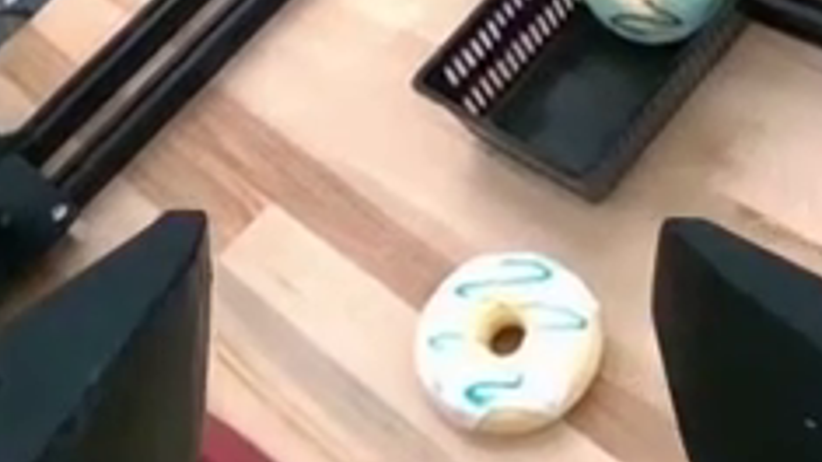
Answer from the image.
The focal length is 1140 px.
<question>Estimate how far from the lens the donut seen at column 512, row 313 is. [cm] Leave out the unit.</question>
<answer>52.0</answer>
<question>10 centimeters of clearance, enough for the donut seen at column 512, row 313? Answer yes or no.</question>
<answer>yes</answer>
